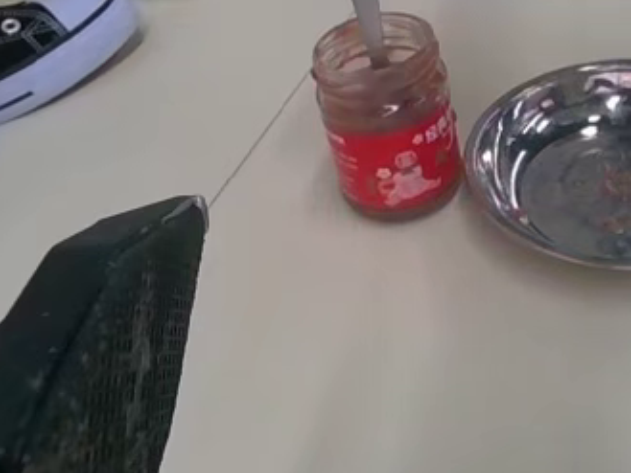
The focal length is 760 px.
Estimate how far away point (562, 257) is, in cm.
29.9
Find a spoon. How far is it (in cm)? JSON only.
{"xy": [365, 6], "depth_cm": 32.2}
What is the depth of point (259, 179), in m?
0.41
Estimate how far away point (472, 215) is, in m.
0.35
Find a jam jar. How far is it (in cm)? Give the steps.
Pixel: (388, 115)
Endpoints: (373, 49), (412, 217)
Apparent size = √((412 − 373)² + (217 − 49)²) = 172 px
Actual size ≈ 8.1 cm
Distance from the camera = focal length × actual size ÷ apparent size = 760 × 8.1 ÷ 172 = 35.8 cm
